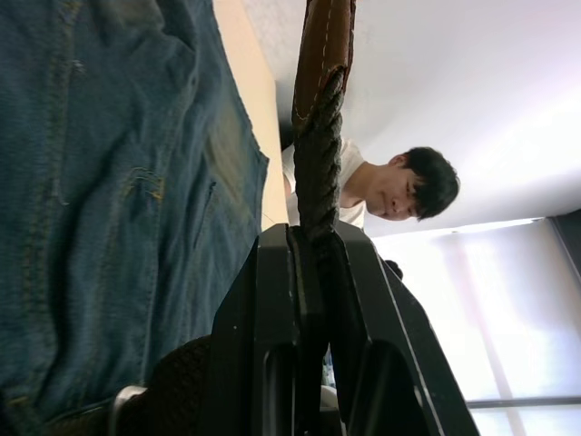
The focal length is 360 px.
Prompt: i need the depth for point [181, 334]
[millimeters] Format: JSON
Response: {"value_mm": 244}

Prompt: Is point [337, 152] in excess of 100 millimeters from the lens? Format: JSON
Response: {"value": false}

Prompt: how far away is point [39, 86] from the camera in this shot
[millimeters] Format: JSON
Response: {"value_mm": 165}

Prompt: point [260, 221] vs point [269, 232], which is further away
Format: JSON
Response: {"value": "point [260, 221]"}

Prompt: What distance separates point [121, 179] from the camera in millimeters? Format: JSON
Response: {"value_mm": 208}

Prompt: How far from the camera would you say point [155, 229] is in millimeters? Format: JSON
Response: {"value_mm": 237}

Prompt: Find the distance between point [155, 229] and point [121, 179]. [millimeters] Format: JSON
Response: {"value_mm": 43}

